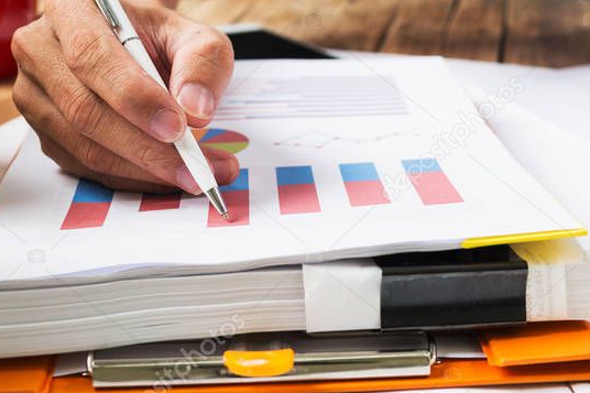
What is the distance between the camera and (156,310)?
44 centimetres

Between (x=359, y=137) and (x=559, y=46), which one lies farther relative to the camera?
(x=559, y=46)

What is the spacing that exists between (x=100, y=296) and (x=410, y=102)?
0.34 meters

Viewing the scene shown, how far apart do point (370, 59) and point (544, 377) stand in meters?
0.51

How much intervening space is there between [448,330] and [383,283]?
0.20ft

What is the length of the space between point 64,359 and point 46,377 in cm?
2

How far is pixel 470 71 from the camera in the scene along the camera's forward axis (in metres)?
0.94

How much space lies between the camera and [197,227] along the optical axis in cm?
49

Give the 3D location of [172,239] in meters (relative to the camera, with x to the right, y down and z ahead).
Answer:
(-0.06, 0.02, 0.47)

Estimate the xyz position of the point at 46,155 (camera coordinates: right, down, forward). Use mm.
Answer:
(-165, -27, 619)

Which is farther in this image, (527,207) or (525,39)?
(525,39)

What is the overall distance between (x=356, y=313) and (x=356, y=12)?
821 millimetres

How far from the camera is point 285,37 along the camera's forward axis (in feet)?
3.17

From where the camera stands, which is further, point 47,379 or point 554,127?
point 554,127

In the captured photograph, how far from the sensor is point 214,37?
58 centimetres

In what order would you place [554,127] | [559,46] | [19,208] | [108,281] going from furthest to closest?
[559,46] > [554,127] > [19,208] > [108,281]

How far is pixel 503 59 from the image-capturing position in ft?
3.30

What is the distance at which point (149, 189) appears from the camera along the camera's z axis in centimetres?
55

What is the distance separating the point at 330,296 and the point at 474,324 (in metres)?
0.07

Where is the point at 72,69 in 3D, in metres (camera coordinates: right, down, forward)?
(-0.14, -0.08, 0.57)

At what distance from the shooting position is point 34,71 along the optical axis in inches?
23.5

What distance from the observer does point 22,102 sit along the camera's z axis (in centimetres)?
60

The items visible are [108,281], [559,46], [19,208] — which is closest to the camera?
[108,281]
